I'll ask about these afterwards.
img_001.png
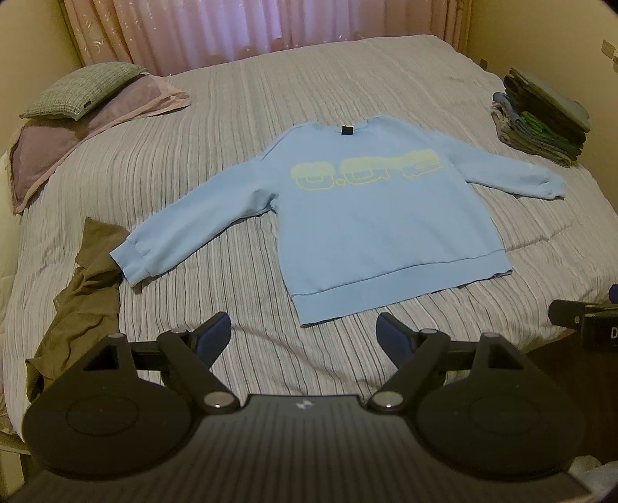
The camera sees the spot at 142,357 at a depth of 0.08 m.
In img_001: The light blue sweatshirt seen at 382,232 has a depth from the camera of 0.54 m.
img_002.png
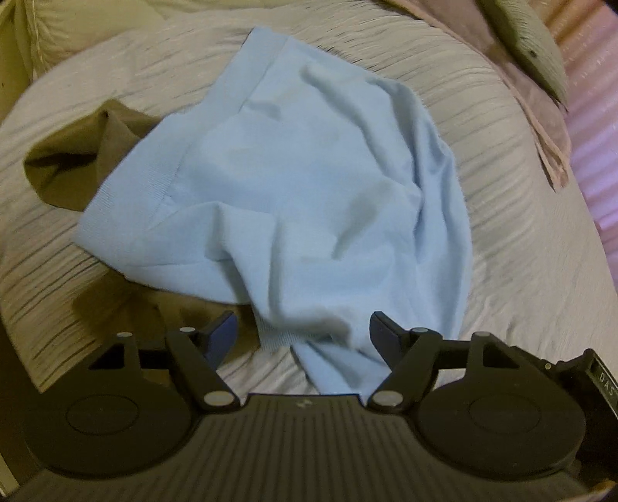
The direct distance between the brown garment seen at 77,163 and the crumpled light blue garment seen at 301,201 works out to 0.20 m.
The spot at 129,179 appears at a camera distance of 0.19 m.
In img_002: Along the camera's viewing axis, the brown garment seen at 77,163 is 0.18 m out.
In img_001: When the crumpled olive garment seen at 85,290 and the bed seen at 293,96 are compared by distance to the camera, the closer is the crumpled olive garment.
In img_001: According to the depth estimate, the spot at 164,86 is 0.84 m from the camera.
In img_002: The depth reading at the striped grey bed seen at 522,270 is 0.34 m.
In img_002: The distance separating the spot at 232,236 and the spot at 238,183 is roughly 0.05 m.
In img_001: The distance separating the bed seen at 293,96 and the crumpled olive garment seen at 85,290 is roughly 0.84 m.
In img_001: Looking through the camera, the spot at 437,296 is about 0.45 m away.
